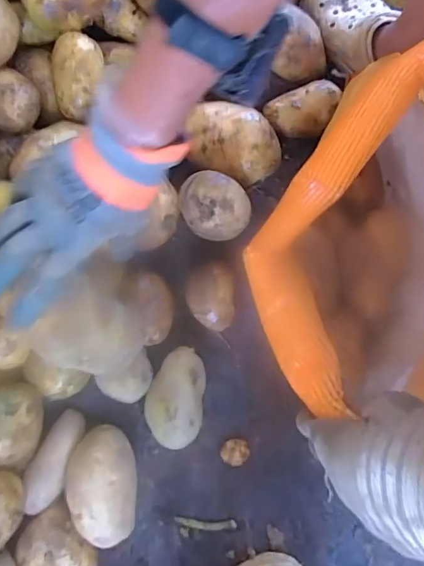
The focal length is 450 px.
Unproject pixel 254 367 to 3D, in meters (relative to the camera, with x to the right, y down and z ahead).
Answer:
(0.048, 0.080, 0.544)

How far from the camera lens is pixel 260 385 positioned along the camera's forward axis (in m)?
0.539

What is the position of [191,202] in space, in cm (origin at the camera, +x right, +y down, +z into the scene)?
(-2.1, -9.2, 46.4)

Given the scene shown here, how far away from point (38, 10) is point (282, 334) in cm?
41.2

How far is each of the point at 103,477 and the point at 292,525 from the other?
0.197 metres

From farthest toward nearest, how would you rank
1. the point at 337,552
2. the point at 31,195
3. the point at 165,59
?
the point at 337,552 > the point at 31,195 > the point at 165,59

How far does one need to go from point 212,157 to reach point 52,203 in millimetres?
235

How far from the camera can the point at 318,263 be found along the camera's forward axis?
18.80 inches

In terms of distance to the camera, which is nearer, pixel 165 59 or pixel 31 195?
pixel 165 59

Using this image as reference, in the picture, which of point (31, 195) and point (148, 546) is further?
point (148, 546)

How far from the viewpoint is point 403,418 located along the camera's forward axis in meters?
0.274

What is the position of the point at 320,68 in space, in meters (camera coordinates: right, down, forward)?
(0.138, -0.277, 0.521)

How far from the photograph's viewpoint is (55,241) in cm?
32.9

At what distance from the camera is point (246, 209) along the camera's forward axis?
472 mm

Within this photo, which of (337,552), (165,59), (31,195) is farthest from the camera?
(337,552)

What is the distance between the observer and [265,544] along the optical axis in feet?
1.714

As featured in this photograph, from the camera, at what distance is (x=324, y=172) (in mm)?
370

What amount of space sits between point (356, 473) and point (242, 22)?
0.266 metres

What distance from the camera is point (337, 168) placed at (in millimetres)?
366

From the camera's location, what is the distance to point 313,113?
1.634 ft

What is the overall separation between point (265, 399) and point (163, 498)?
0.143 m

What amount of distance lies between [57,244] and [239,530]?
359mm

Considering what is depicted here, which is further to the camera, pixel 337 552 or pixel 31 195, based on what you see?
pixel 337 552
